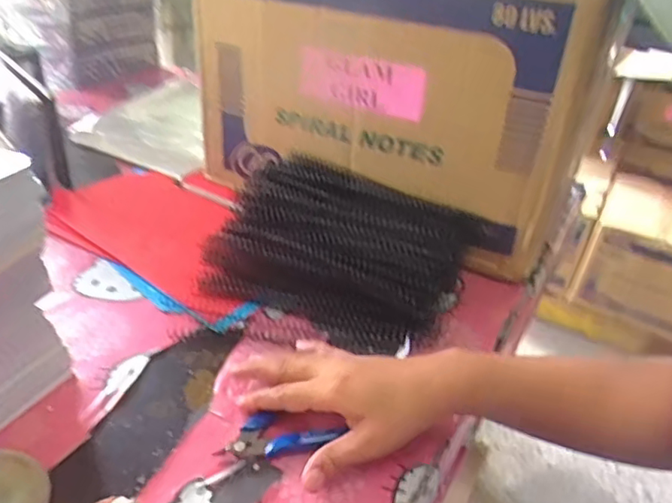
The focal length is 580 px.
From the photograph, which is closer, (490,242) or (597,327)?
(490,242)

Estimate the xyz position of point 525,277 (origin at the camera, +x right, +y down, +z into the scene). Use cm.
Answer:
(19.8, 2.7, 61.0)

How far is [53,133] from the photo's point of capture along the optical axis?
25.23 inches

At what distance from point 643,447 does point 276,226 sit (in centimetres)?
35.2

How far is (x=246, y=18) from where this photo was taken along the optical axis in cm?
59.7

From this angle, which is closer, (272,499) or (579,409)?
(272,499)

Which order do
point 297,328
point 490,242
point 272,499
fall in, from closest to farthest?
point 272,499, point 297,328, point 490,242

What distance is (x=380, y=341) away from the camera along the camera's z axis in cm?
50.3

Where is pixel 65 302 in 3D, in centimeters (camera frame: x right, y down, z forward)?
(-24.5, 4.7, 52.7)

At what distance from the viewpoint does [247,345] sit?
0.492 metres

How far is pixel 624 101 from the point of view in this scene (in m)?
1.975

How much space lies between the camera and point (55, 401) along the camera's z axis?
431 millimetres

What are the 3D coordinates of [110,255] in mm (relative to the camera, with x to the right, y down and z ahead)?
(-226, 4, 584)

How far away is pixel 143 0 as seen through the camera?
3.687 ft

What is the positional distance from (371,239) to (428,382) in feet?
0.564

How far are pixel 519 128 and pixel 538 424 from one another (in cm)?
25.4

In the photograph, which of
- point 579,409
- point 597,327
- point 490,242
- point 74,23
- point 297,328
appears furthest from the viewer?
point 597,327

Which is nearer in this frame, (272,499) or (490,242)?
(272,499)

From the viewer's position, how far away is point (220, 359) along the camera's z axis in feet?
1.574

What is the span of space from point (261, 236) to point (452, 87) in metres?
0.227

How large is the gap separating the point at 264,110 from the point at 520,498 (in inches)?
44.51

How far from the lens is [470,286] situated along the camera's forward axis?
0.591 metres

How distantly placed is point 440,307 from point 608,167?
1.744 metres
